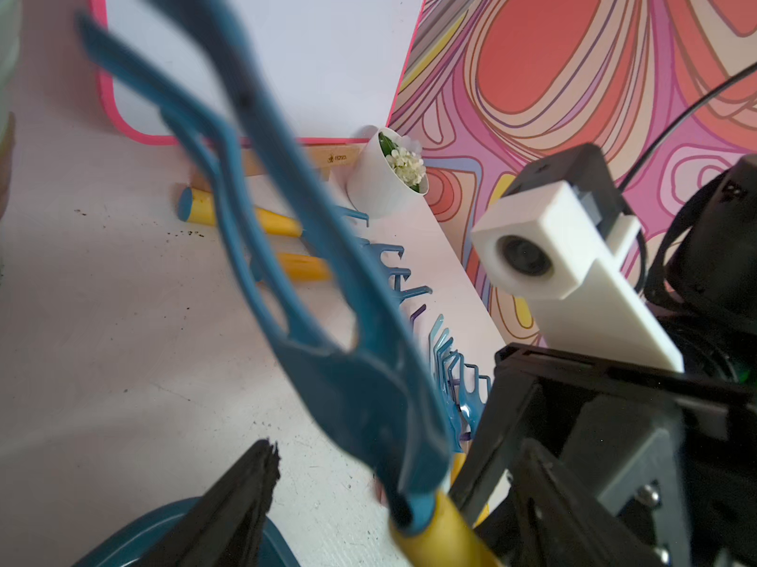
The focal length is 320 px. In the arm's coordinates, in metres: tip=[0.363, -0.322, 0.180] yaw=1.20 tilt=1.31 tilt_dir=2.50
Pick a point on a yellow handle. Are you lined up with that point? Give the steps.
Yellow handle: at (446, 546)
Spot straight below the gripper: (194, 517)
Offset right in the image ≈ 0.013 m
Offset up in the image ≈ -0.019 m
Image right, in the arm's axes = (cos(yaw), sin(yaw)) = (cos(1.20), sin(1.20)) = (0.362, 0.932)
Image up, in the arm's axes = (-sin(yaw), cos(yaw)) = (-0.932, 0.362)
Move = offset right × image right + offset up × image up = 0.013 × (0.362, 0.932) + (-0.019) × (-0.932, 0.362) = (0.022, 0.005) m
Goal = tip + move = (0.363, -0.322) + (0.022, 0.005) = (0.385, -0.317) m
Length of the move = √(0.022² + 0.005²) = 0.023 m
Lined up (within 0.02 m)? 0.023 ≥ 0.02, so no
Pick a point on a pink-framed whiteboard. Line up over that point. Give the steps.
Pink-framed whiteboard: at (333, 48)
Spot straight below the gripper: (194, 517)
Offset right in the image ≈ -0.053 m (measured parallel to the ground, though from here the point appears right of the landing spot)
Offset up in the image ≈ 0.312 m
Image right, in the arm's axes = (cos(yaw), sin(yaw)) = (cos(1.20), sin(1.20)) = (0.362, 0.932)
Image up, in the arm's axes = (-sin(yaw), cos(yaw)) = (-0.932, 0.362)
Move = offset right × image right + offset up × image up = -0.053 × (0.362, 0.932) + 0.312 × (-0.932, 0.362) = (-0.310, 0.064) m
Goal = tip + move = (0.363, -0.322) + (-0.310, 0.064) = (0.053, -0.258) m
Length of the move = √((-0.310)² + 0.064²) = 0.317 m
Lined up to begin with (within 0.02 m)? 0.317 ≥ 0.02, so no
